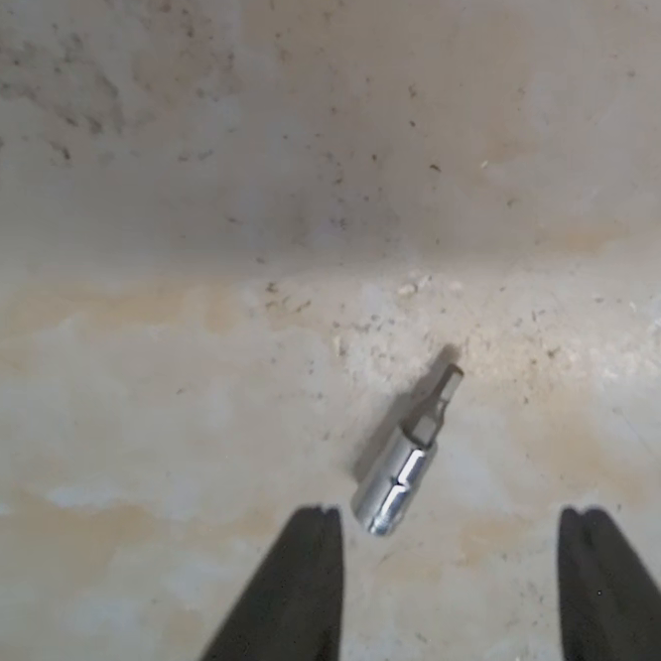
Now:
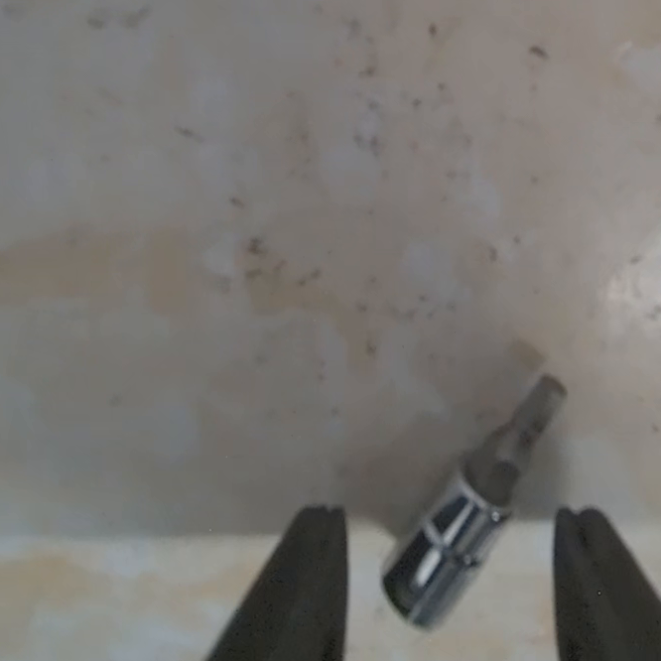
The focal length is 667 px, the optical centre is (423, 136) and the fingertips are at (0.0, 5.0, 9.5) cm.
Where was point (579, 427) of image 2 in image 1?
[477, 400]
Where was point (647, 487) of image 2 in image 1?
[525, 442]
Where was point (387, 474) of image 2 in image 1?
[354, 437]
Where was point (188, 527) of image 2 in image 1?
[222, 482]
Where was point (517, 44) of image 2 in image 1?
[423, 163]
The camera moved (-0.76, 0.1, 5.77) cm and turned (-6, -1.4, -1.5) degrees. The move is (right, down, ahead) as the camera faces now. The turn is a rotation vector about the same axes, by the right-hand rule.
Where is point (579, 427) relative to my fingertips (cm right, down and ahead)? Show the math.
In image 1: (477, 400)
Lens distortion: small
Corrected for the turn = (477, 400) rotated by (6, 1.4, 1.5) degrees = (485, 324)
Shift in y = 324 - 427 = -103 px
Pixels from centre = 324 - 136 = 188 px
Depth = (focal length × move down - pixels from centre × move ahead) / shift = (667 × 0.1 - 188 × 5.77) / (-103) = (66.7 - 1084.76) / (-103) = -1018.06 / (-103) = 9.9 cm
Right of the camera ≈ 2.3 cm
Down from the camera ≈ 4.0 cm
From the fingertips = (right, down, depth) - fingertips = (2.3, 4.0, 9.9) - (0.0, 5.0, 9.5) = (2.3, -1.0, 0.4) cm
If I closed now, would that point be between the fingertips? maybe
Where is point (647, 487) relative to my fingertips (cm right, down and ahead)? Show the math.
In image 1: (525, 442)
Lens distortion: small
Corrected for the turn = (525, 442) rotated by (6, 1.4, 1.5) degrees = (530, 365)
Shift in y = 365 - 487 = -122 px
Pixels from centre = 365 - 136 = 229 px
Depth = (focal length × move down - pixels from centre × move ahead) / shift = (667 × 0.1 - 229 × 5.77) / (-122) = (66.7 - 1321.33) / (-122) = -1254.63 / (-122) = 10.3 cm
Right of the camera ≈ 3.4 cm
Down from the camera ≈ 5.0 cm
From the fingertips = (right, down, depth) - fingertips = (3.4, 5.0, 10.3) - (0.0, 5.0, 9.5) = (3.4, 0.0, 0.8) cm
If I closed now, would that point be between the fingertips? maybe
